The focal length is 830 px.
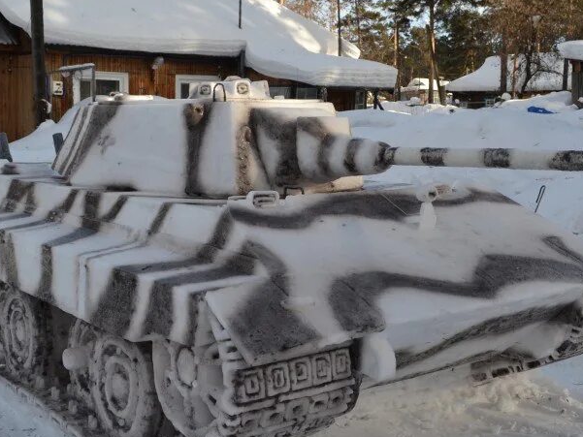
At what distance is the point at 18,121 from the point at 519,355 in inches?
581

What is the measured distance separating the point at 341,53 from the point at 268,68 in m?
5.32

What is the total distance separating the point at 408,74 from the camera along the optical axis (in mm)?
67914

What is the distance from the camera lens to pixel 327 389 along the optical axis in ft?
10.8

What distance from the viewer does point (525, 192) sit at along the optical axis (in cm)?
874

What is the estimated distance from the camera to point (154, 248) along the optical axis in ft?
12.9

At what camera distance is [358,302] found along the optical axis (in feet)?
10.9

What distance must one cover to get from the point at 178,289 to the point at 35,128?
1348cm

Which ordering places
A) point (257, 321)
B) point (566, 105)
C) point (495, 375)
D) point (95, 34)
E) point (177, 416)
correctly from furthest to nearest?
1. point (566, 105)
2. point (95, 34)
3. point (495, 375)
4. point (177, 416)
5. point (257, 321)

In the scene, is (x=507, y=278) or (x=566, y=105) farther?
(x=566, y=105)

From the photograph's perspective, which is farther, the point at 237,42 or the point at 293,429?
the point at 237,42

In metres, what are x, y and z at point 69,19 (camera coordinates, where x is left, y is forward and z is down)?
(4.51, 16.81, -4.04)

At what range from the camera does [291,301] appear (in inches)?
126

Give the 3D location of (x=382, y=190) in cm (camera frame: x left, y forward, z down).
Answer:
(-49, 445, -15)

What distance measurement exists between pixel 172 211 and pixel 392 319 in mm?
1210

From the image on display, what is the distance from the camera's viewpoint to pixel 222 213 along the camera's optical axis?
11.9 feet

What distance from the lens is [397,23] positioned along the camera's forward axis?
4774 cm

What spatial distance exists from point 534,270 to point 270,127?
63.2 inches

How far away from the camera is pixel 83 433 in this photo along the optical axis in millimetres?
4176

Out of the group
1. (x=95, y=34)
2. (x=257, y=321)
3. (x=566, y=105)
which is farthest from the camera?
(x=566, y=105)

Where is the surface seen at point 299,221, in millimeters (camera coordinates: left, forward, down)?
(-36, 3759, 13)

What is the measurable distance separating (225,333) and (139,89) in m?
15.6

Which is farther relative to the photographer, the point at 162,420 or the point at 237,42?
the point at 237,42
